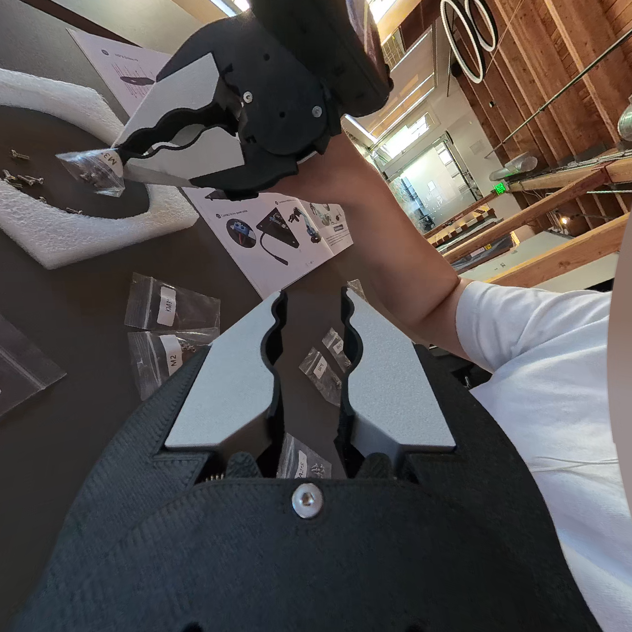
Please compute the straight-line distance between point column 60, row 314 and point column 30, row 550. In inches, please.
4.0 in
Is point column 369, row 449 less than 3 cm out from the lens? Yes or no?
no
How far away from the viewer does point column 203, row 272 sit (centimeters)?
22.1 cm
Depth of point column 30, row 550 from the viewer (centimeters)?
10.0 cm
